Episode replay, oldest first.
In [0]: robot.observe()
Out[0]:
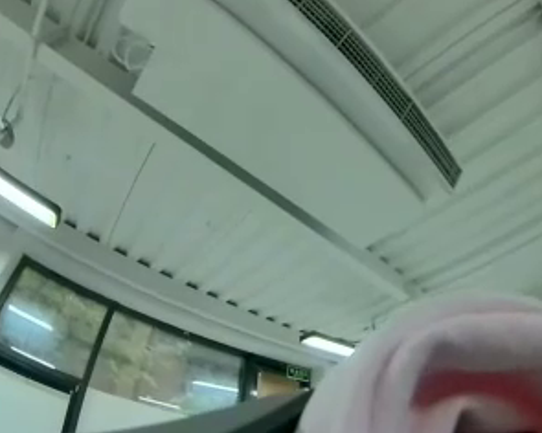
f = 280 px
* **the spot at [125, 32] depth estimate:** 1.25 meters
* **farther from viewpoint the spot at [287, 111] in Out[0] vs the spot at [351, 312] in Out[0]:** the spot at [351, 312] in Out[0]
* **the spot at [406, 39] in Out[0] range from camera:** 1.09 meters
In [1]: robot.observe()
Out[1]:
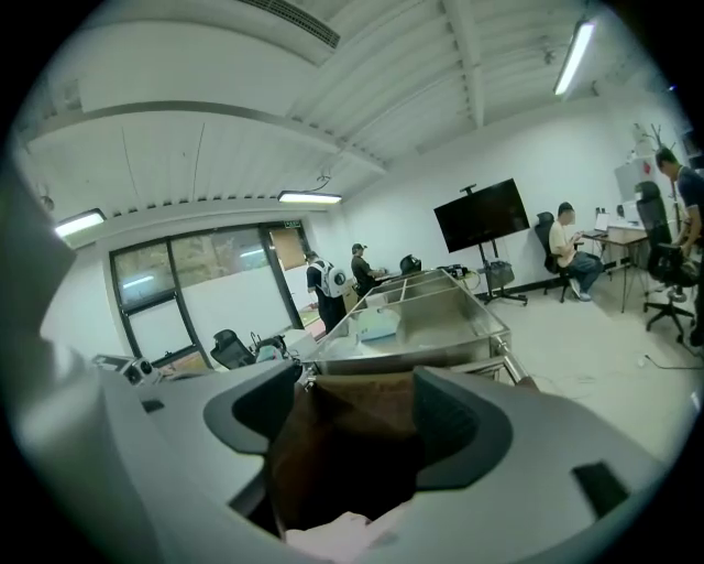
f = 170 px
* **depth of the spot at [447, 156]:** 2.16 meters
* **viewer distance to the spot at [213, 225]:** 2.18 meters
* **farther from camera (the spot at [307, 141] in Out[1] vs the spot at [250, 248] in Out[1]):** the spot at [250, 248] in Out[1]
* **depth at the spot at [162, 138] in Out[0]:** 1.44 meters
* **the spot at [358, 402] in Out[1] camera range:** 0.30 meters
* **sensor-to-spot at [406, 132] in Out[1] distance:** 1.95 meters
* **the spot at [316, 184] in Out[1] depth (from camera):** 2.80 meters
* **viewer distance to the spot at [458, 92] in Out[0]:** 1.18 meters
